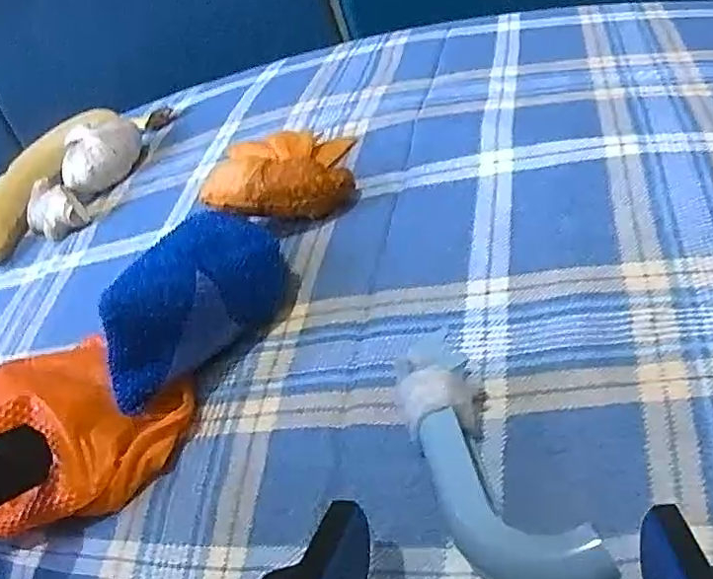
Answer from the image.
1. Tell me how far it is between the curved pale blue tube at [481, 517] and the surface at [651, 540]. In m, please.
0.035 meters.
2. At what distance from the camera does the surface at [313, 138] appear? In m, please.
0.269 meters.
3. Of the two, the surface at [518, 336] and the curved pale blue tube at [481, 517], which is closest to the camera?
The curved pale blue tube at [481, 517].
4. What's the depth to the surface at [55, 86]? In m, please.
0.577 meters.
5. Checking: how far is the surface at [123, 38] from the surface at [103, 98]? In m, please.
0.070 meters.
